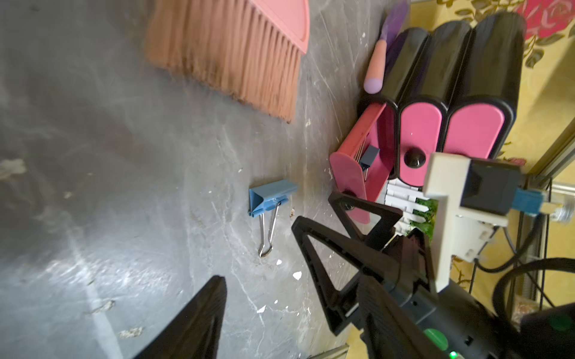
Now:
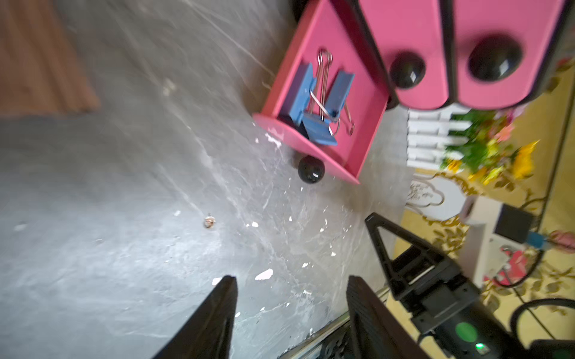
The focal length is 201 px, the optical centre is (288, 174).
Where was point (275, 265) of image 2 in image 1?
[303, 270]
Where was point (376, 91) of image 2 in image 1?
[381, 165]
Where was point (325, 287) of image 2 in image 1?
[318, 313]
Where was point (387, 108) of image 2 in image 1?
[387, 178]
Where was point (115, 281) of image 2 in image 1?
[247, 229]
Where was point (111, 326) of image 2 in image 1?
[232, 262]
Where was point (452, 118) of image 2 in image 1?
[416, 201]
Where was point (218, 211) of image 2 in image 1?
[296, 208]
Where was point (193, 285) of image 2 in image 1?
[269, 257]
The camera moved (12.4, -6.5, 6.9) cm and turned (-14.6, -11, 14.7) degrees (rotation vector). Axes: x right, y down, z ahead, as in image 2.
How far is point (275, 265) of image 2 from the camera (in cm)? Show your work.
Same point in image 1: (303, 270)
Lens distortion: small
Without the rotation = (303, 270) rotated by (14.6, 11, -14.7) degrees = (357, 205)
Shift in x = 357 - 275 = 82 px
Pixels from centre = 357 - 288 = 69 px
Depth = (focal length * move right - pixels from centre * move ahead) / shift = (201 * 12.4 - 69 * 6.9) / 82 = (2492.4 - 476.1) / 82 = 2016.3 / 82 = 24.6 cm
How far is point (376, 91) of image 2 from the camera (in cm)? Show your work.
Same point in image 1: (381, 165)
Lens distortion: small
Without the rotation = (381, 165) rotated by (14.6, 11, -14.7) degrees = (427, 74)
Shift in x = 427 - 376 = 51 px
Pixels from centre = 427 - 288 = 139 px
Depth = (focal length * move right - pixels from centre * move ahead) / shift = (201 * 12.4 - 139 * 6.9) / 51 = (2492.4 - 959.1) / 51 = 1533.3 / 51 = 30.1 cm
